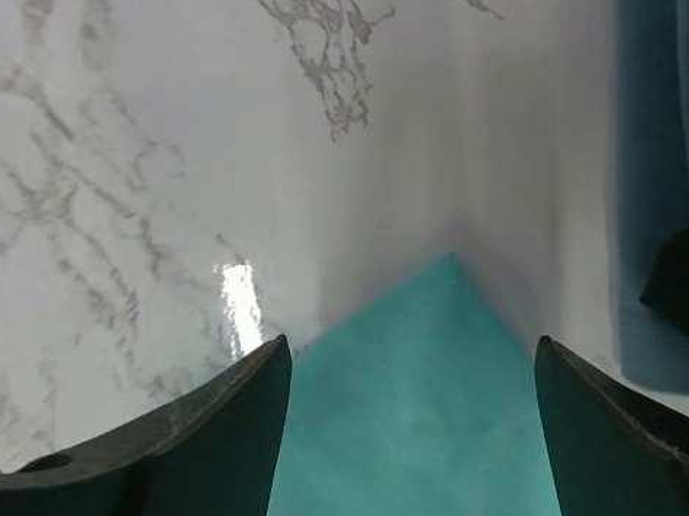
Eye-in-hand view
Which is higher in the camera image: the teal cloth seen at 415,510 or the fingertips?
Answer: the fingertips
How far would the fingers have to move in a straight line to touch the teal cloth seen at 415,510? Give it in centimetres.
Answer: approximately 7.0cm
